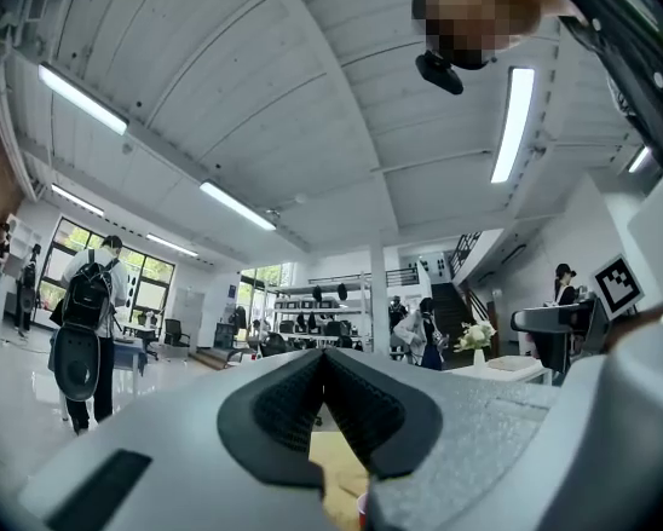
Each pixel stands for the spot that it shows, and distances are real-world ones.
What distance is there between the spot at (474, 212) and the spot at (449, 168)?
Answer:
124.9 cm
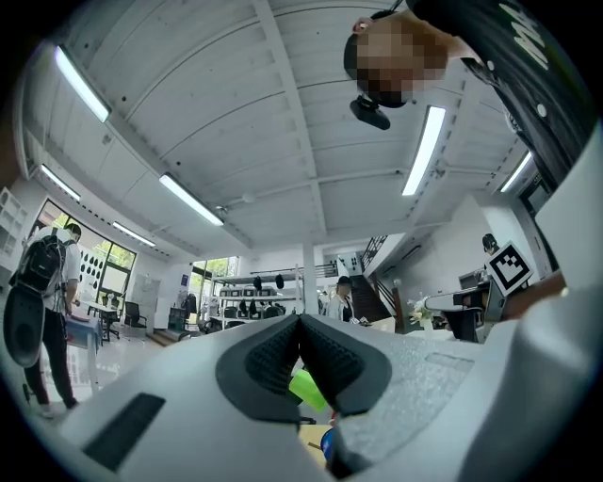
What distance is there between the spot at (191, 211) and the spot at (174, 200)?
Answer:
39.6 cm
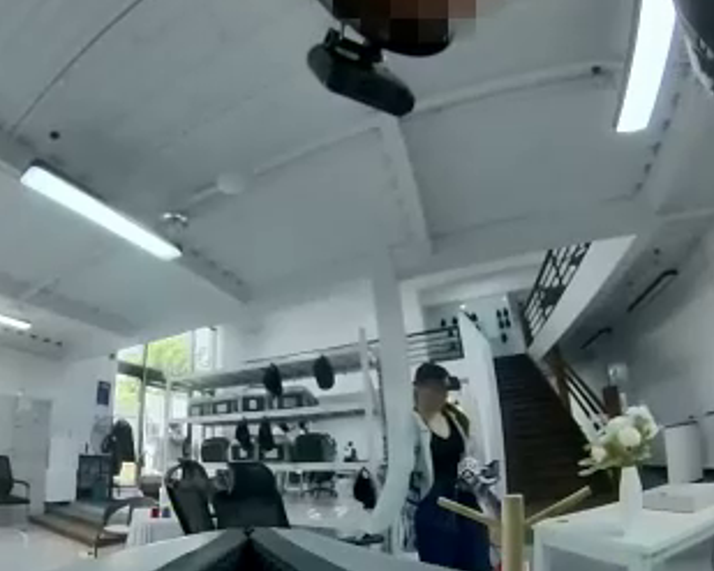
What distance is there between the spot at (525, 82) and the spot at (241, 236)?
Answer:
228.1 cm
